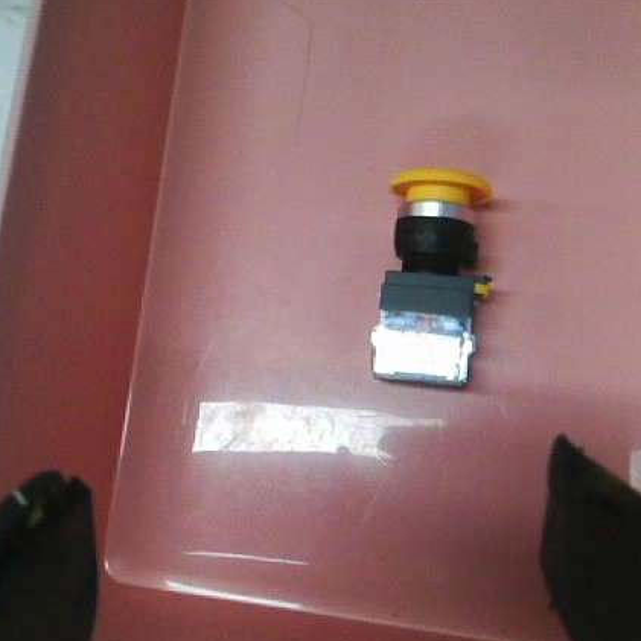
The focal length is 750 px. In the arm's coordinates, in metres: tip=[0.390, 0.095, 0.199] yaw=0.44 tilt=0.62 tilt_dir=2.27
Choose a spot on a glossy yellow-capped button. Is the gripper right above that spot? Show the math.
Glossy yellow-capped button: pixel (430, 181)
Spot straight below the gripper: (401, 506)
Error right in the image: about 0.020 m
Error up in the image: about 0.115 m
Image right, in the arm's axes = (cos(yaw), sin(yaw)) = (cos(0.44), sin(0.44)) = (0.905, 0.426)
Image up, in the arm's axes = (-sin(yaw), cos(yaw)) = (-0.426, 0.905)
Move = error right * image right + error up * image up = 0.020 * (0.905, 0.426) + 0.115 * (-0.426, 0.905) = (-0.031, 0.113) m
Goal = tip + move = (0.390, 0.095) + (-0.031, 0.113) = (0.359, 0.208) m
Length of the move = sqrt((-0.031)^2 + 0.113^2) = 0.117 m
Lined up (within 0.02 m)? 0.117 >= 0.02, so no
